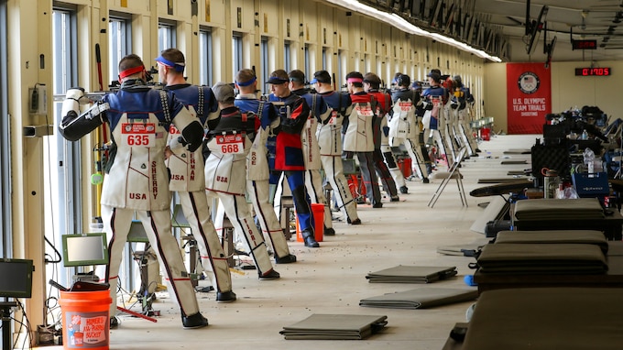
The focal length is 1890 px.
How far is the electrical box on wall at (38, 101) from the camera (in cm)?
1237.2
